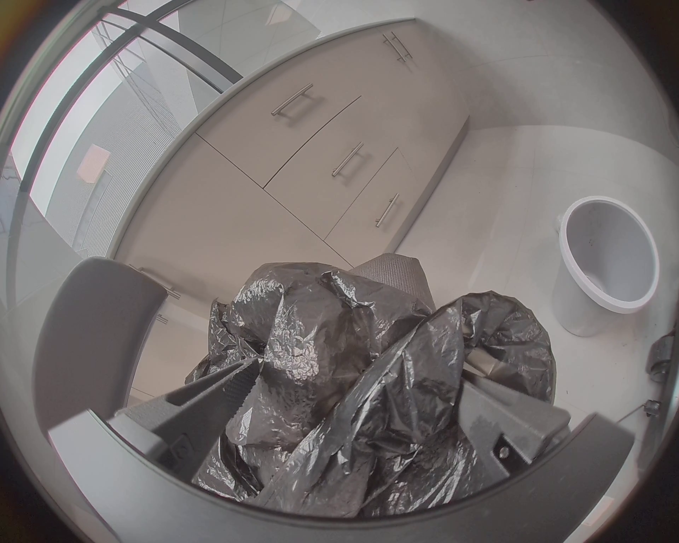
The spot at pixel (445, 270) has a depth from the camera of 584 mm.
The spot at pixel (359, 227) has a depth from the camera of 589 mm.
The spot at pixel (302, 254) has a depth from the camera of 512 mm.
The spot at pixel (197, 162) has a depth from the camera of 307 mm.
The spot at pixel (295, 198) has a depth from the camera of 456 mm.
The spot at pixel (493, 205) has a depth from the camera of 555 mm.
